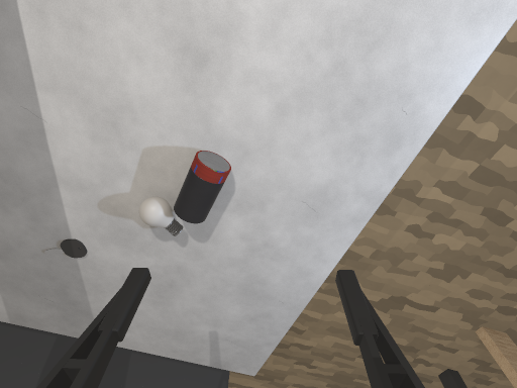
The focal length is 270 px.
1. For the battery, what's the left/right correction for the gripper? No need to be exact.
Left 4cm.
2. How far forward is the battery, measured from the fingertips along where the gripper points? No need to be exact.
~10cm.
3. Compute the x-y correction (tool frame, no approach) needed to point the gripper at the spot at (291, 39). No need to be exact.
Right 3cm, up 11cm.
4. How much does the wrist need to advance for the fingertips to be even with the bulb? No need to be exact.
~10cm.
5. What distance along the pointing axis separates the jaws from the spot at (291, 39)? No need to be exact.
~13cm.
6. Which is closer to the gripper's jaws: the key, or the spot at (135, 18)?
The spot at (135, 18).
